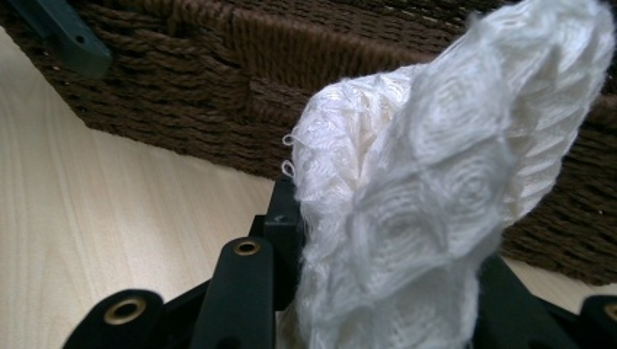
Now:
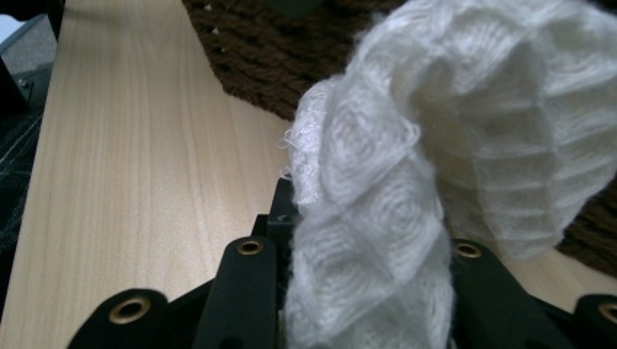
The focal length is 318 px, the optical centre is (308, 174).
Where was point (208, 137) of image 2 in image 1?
[75, 162]
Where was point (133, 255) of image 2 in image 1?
[13, 256]
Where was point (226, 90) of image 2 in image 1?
[87, 125]
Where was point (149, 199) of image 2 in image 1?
[25, 214]
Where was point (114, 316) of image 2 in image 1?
on the gripper
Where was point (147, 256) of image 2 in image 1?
[27, 254]
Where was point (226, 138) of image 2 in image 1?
[90, 161]
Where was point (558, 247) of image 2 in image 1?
hidden
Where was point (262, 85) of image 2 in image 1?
[111, 117]
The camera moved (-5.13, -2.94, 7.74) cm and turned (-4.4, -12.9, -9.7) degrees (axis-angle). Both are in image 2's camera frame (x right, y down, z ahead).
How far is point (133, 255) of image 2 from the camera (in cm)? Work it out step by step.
In image 1: (13, 256)
Lens distortion: small
Corrected for the turn = (13, 256) rotated by (4.4, 12.9, 9.7) degrees = (121, 183)
Disparity in y = 183 − 255 = -72 px
Pixels from centre = 183 − 174 = 9 px
Depth = (focal length × move down − pixels from centre × move ahead) ÷ disparity = (318 × (-2.94) − 9 × 7.74) ÷ (-72) = (-934.92 − 69.66) ÷ (-72) = -1004.58 ÷ (-72) = 14.0 cm
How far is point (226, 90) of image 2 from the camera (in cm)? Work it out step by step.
In image 1: (87, 125)
Lens distortion: small
Corrected for the turn = (87, 125) rotated by (4.4, 12.9, 9.7) degrees = (189, 79)
Disparity in x = 189 − 226 = -37 px
Pixels from centre = 189 − 308 = -119 px
Depth = (focal length × move right − pixels from centre × move ahead) ÷ disparity = (318 × (-5.13) − (-119) × 7.74) ÷ (-37) = (-1631.34 − (-921.06)) ÷ (-37) = -710.28 ÷ (-37) = 19.2 cm
